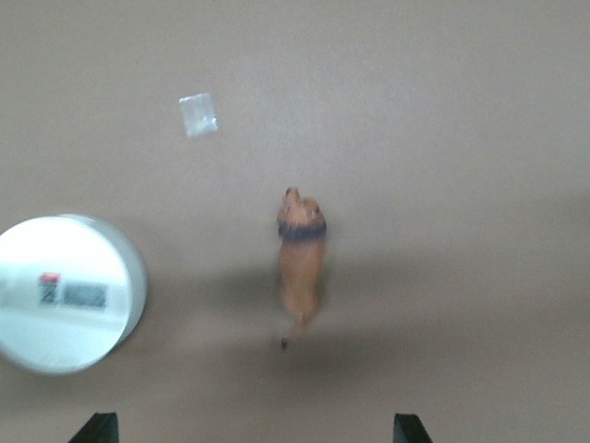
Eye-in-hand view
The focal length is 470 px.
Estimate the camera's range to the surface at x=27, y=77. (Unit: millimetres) approx. 364 millimetres
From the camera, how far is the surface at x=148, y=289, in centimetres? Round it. approx. 38 centimetres
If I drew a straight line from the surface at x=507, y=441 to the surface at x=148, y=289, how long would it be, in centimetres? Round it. approx. 32 centimetres
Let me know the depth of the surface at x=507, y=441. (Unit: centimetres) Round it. approx. 38 centimetres
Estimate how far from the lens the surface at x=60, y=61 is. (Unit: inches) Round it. approx. 14 inches
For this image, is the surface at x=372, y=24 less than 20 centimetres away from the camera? no
